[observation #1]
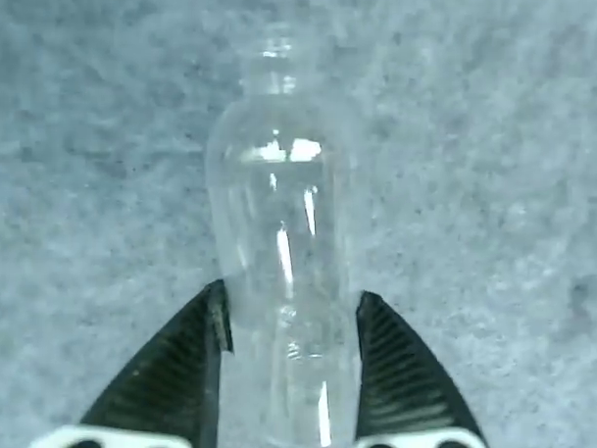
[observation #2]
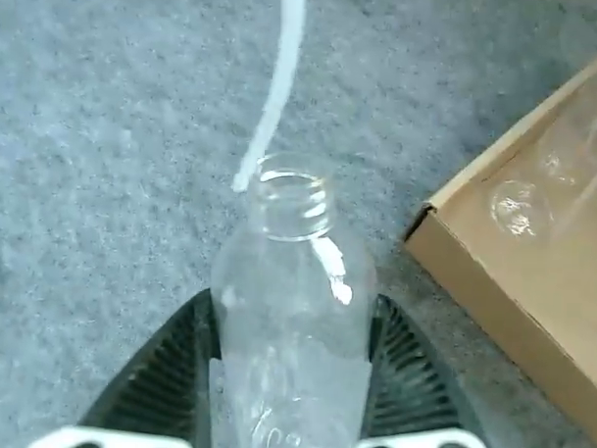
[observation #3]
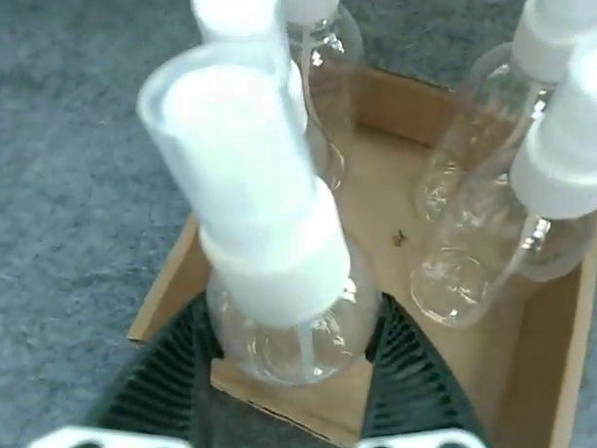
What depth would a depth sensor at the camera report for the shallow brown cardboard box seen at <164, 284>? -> approximately 0.169 metres
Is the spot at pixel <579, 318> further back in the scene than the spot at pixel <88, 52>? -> no
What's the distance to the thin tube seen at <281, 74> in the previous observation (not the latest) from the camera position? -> approximately 0.261 metres
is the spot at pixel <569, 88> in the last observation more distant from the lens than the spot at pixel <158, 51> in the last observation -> no
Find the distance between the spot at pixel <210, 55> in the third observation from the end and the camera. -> approximately 0.121 metres
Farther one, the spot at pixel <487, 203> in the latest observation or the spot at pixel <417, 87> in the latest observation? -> the spot at pixel <417, 87> in the latest observation
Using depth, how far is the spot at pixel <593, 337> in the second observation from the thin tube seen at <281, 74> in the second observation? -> approximately 0.214 metres
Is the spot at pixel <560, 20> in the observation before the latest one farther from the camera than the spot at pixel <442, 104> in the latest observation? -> yes
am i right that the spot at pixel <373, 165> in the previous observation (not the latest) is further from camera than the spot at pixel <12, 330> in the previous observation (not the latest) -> yes
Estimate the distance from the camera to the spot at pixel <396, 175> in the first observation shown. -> approximately 0.132 metres
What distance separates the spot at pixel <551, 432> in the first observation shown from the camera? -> approximately 0.170 metres
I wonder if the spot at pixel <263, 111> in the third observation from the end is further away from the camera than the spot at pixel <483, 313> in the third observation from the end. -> no
